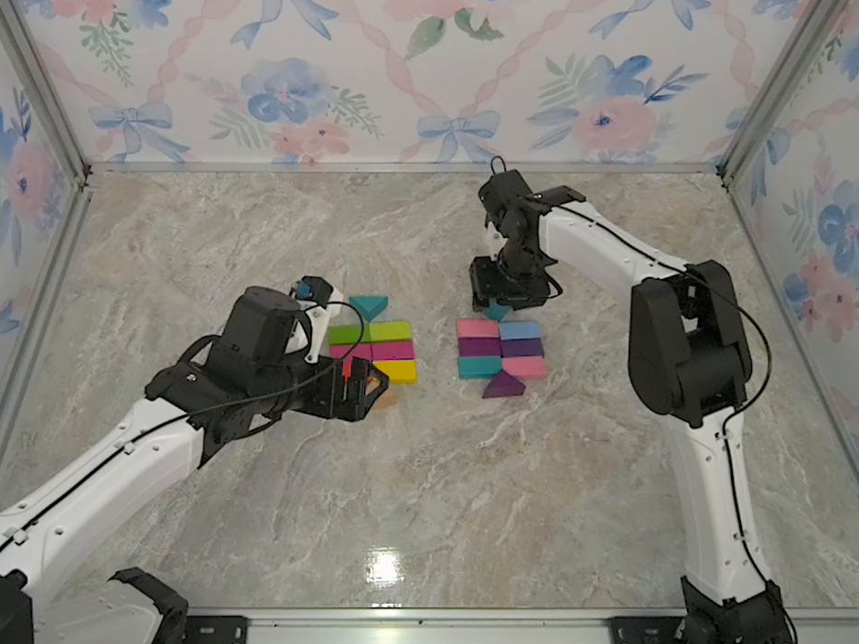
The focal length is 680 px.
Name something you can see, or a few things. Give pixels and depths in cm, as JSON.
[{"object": "purple block", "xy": [470, 346], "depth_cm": 99.8}, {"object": "teal rectangular block", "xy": [469, 367], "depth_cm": 98.7}, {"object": "lime green block", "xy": [382, 331], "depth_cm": 101.1}]
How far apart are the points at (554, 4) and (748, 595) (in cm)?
78.9
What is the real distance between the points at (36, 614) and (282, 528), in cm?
45.7
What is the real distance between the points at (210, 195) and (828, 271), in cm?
98.7
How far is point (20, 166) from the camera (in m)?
1.090
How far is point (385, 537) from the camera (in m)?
0.838
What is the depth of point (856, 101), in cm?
96.6
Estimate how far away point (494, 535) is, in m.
0.841
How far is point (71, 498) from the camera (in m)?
0.479
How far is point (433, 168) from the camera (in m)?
1.247
